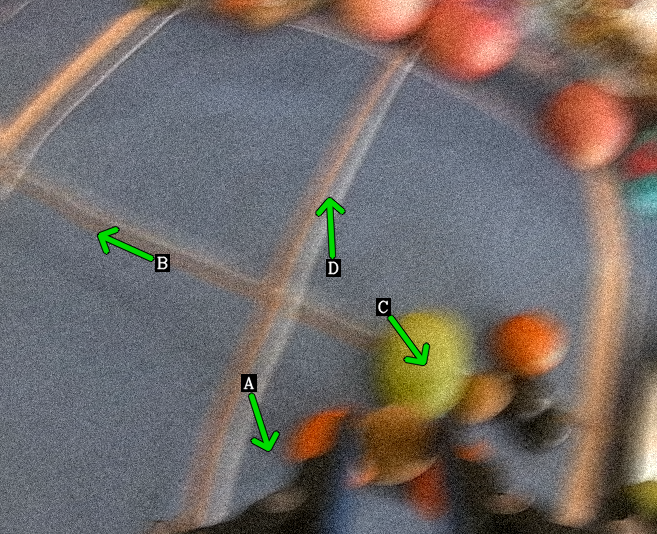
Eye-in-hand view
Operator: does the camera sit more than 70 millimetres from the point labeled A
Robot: Yes.
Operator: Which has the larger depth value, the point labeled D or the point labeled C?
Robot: point labeled D
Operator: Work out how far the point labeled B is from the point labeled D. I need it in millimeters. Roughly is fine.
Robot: 130
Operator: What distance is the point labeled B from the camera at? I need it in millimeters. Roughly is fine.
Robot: 188
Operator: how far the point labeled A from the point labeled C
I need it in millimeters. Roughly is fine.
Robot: 80
